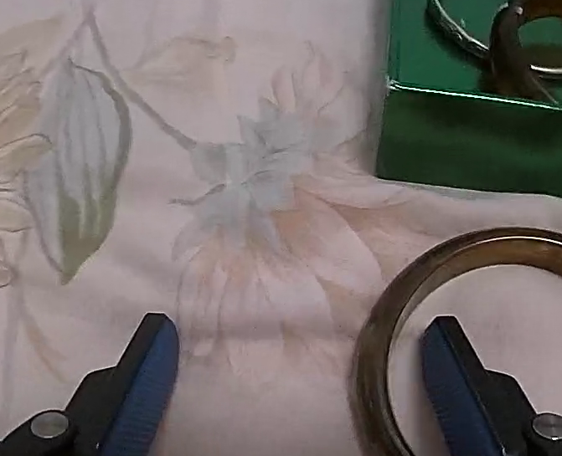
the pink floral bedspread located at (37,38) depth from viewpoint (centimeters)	17.0
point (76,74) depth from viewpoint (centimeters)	15.7
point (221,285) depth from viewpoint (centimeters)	11.8
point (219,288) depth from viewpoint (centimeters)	11.8
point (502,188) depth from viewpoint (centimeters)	12.7
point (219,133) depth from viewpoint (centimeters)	14.0
